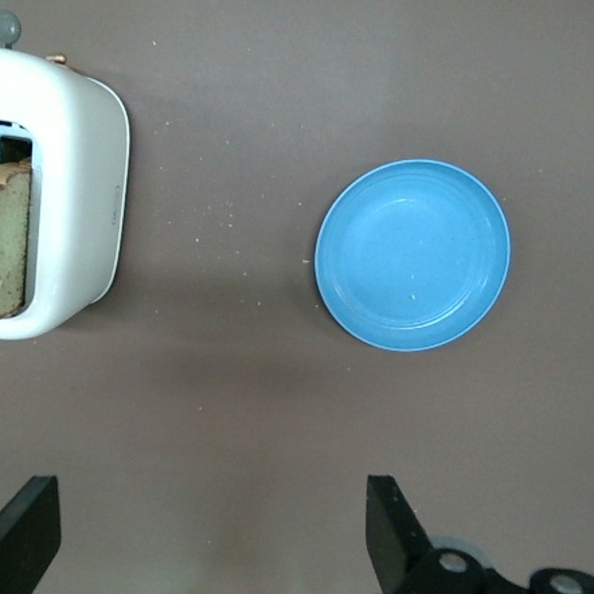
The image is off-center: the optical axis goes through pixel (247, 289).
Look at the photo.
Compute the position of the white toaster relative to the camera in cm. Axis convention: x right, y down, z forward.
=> [-12.9, -7.8, 41.0]
